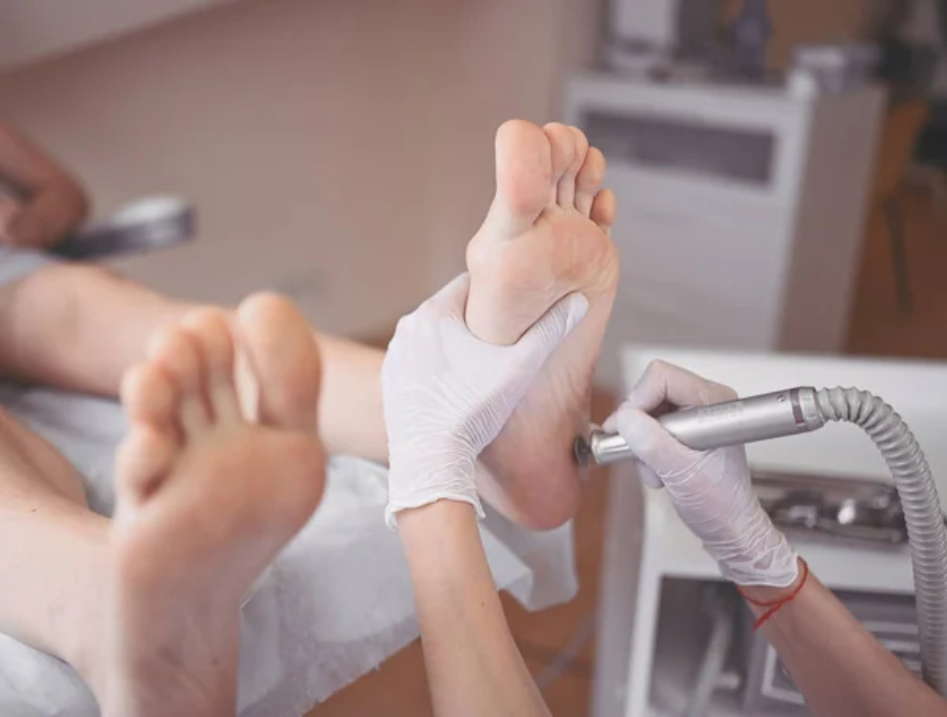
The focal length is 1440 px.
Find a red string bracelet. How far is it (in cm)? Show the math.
Position in the image: (778, 602)
Opposite edges: (753, 624), (807, 575)
Size in pixels = √((807 - 753)² + (624 - 575)²) = 73 px
Physical size ≈ 4.4 cm
Distance from the camera = focal length · physical size / size in pixels = 1440 · 4.4 / 73 = 86.8 cm
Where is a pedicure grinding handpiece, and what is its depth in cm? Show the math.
Position in the image: (717, 424)
Opposite edges: (575, 452), (815, 408)
Size in pixels = √((815 - 575)² + (452 - 408)²) = 244 px
Physical size ≈ 13.2 cm
Distance from the camera = focal length · physical size / size in pixels = 1440 · 13.2 / 244 = 77.9 cm
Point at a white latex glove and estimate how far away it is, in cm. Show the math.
Position in the image: (455, 395)
Opposite edges: (385, 518), (572, 294)
Size in pixels = √((572 - 385)² + (518 - 294)²) = 292 px
Physical size ≈ 16.9 cm
Distance from the camera = focal length · physical size / size in pixels = 1440 · 16.9 / 292 = 83.3 cm
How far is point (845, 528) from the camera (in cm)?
98.6
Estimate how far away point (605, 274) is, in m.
0.875
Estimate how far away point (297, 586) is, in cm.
89.4
